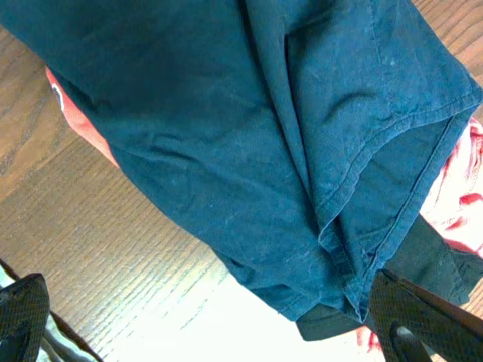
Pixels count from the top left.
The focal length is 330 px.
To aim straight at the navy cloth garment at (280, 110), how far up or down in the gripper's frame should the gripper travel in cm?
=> The up/down offset of the navy cloth garment at (280, 110) from the tool axis, in the gripper frame, is 2.4 centimeters up.
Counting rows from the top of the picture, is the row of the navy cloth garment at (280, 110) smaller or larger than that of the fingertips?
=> The row number is smaller for the navy cloth garment at (280, 110).
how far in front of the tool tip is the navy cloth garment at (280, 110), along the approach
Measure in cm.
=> Measured along the approach axis, the fingertips are short of the navy cloth garment at (280, 110) by 14.3 centimeters.
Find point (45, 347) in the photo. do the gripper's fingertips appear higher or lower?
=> The gripper's fingertips are higher in the photo.
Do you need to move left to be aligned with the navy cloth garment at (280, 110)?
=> no
